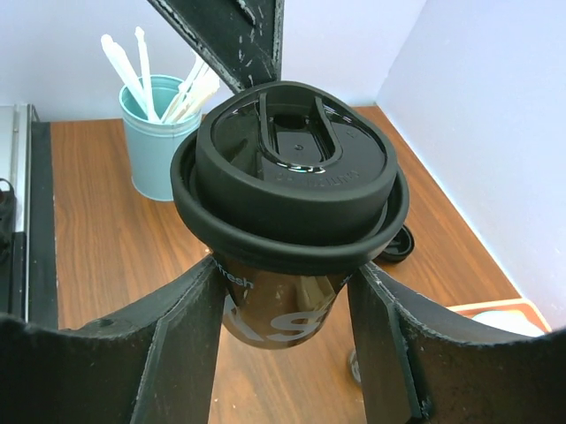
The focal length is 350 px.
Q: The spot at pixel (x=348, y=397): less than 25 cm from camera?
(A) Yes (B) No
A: (B)
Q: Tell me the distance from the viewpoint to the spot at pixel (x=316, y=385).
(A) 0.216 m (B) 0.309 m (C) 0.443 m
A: (C)
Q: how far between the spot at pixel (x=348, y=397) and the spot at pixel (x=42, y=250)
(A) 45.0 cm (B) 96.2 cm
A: (A)
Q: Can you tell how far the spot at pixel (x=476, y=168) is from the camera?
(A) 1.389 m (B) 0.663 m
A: (B)
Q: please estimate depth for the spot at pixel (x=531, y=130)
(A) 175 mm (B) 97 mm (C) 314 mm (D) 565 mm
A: (D)
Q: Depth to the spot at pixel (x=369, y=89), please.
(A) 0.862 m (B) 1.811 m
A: (A)
